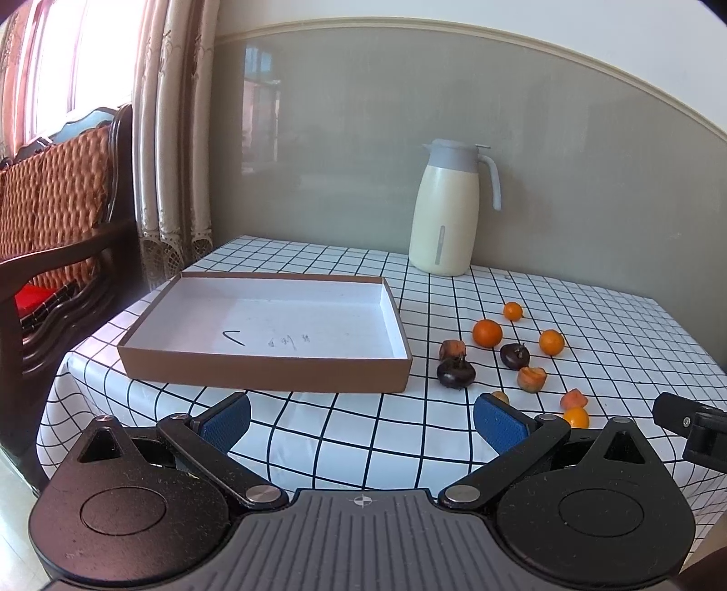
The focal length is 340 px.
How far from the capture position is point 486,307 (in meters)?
0.56

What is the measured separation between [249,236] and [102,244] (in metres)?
0.39

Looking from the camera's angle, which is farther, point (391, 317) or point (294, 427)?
point (391, 317)

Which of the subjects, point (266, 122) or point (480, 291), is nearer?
point (480, 291)

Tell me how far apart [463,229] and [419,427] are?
1.425ft

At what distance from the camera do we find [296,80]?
25.29 inches

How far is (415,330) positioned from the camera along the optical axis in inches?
19.02

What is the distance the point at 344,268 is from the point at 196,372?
1.303ft

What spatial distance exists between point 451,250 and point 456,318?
0.18 metres

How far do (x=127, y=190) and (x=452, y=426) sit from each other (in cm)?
92.1

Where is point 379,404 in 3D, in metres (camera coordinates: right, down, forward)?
(0.017, 0.094, 0.344)

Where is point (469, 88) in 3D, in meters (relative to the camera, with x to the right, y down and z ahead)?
(0.229, -0.486, 0.591)

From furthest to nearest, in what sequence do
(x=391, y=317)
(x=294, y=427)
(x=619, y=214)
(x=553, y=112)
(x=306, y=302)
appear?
1. (x=619, y=214)
2. (x=553, y=112)
3. (x=306, y=302)
4. (x=391, y=317)
5. (x=294, y=427)

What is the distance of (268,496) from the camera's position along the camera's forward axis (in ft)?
0.20

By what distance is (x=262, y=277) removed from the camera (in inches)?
19.91

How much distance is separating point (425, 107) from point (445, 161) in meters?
0.17

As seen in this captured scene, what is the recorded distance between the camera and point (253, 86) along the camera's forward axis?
0.66 meters

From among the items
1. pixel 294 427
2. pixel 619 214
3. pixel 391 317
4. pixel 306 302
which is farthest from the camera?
pixel 619 214

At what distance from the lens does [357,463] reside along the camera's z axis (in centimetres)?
28.4

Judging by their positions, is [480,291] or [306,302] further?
[480,291]

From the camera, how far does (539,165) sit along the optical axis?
2.082ft

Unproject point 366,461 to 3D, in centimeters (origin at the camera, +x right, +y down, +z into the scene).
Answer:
(0.3, 13.2, 28.5)

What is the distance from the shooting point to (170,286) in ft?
1.48
